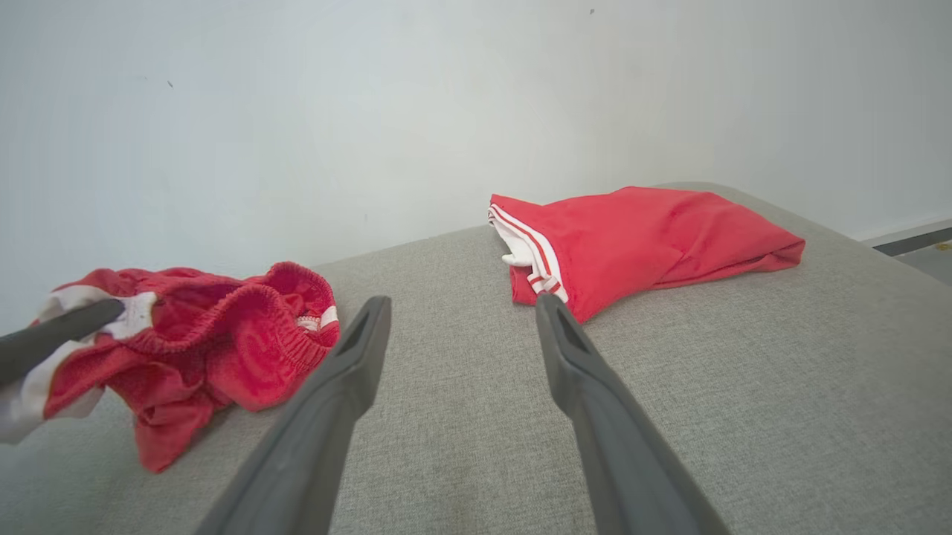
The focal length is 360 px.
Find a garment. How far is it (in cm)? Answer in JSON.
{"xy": [610, 246], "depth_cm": 26.1}
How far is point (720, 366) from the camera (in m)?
0.20
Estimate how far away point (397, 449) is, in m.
0.20
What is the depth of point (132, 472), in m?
0.21
